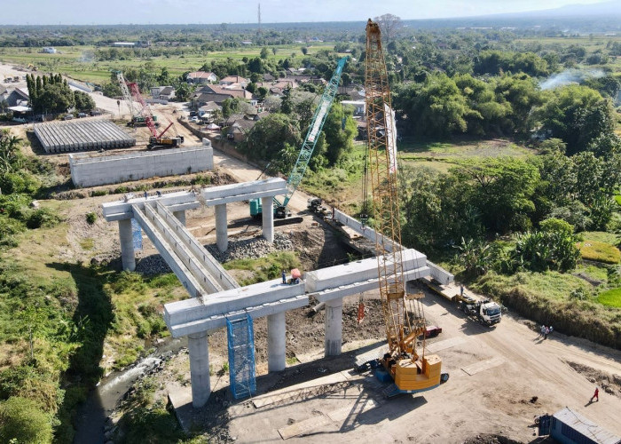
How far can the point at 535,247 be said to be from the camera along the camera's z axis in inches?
1945

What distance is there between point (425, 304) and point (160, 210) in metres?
24.6

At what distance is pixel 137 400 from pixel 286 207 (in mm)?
30719

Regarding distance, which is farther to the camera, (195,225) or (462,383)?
(195,225)

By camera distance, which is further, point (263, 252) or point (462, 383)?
point (263, 252)

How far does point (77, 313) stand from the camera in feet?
133

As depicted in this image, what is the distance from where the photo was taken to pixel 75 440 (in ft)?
104

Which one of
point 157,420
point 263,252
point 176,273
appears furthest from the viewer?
point 263,252

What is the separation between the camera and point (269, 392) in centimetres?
3316

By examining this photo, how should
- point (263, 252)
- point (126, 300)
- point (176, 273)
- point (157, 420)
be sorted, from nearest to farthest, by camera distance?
point (157, 420), point (176, 273), point (126, 300), point (263, 252)

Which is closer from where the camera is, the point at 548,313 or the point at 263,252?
the point at 548,313

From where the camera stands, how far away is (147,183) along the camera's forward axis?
66.1 m

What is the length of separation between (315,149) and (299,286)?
47.3 m

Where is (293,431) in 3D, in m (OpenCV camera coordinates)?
(-0.97, 11.77, 29.94)

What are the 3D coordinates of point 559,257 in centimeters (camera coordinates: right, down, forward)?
(2304, 324, 4922)

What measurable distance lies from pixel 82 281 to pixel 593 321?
40556 millimetres

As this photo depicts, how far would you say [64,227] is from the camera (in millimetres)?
53062

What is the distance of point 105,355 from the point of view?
128 feet

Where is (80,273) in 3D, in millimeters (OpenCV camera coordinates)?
(-20126, 4459, 46469)

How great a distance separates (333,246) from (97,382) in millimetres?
27272

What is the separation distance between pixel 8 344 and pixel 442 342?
2986cm

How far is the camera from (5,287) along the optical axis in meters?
40.0

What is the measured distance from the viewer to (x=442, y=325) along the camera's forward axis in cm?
4150
